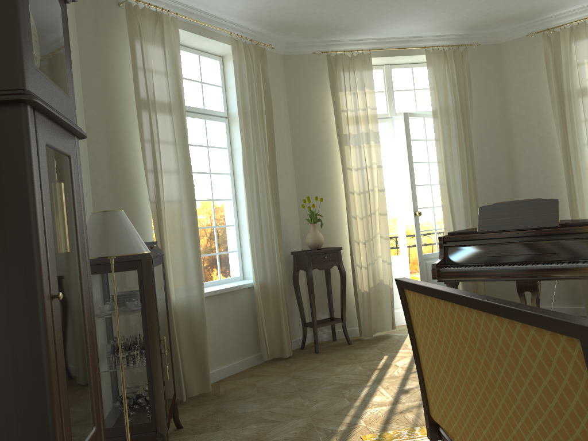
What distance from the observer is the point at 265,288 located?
5358 mm

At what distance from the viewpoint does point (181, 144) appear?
4.53m

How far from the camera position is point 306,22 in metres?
5.54

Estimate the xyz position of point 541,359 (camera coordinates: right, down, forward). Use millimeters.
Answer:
(679, 381, 1394)

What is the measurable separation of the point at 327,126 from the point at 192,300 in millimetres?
2887

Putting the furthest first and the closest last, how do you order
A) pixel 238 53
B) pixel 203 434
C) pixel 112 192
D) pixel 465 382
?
pixel 238 53 → pixel 112 192 → pixel 203 434 → pixel 465 382

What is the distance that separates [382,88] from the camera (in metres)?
6.67

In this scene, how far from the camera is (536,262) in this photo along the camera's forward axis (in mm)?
4574

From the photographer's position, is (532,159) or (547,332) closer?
(547,332)

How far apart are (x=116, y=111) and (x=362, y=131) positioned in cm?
296

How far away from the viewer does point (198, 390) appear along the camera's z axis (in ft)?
14.5

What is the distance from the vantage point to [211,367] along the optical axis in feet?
15.9

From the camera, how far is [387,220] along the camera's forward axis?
6116 millimetres

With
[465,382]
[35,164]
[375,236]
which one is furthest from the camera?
[375,236]

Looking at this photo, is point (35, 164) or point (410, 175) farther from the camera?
point (410, 175)

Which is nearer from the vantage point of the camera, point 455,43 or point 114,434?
point 114,434

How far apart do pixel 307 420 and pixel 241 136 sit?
9.33 feet

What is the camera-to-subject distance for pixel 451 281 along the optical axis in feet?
15.9

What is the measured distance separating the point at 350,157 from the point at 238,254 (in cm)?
175

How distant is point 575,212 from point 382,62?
296 centimetres

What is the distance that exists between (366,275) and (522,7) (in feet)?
11.5

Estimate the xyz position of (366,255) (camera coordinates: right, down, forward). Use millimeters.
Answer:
(851, 417, 6012)

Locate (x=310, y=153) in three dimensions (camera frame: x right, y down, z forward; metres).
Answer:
(0.21, -0.82, 6.20)
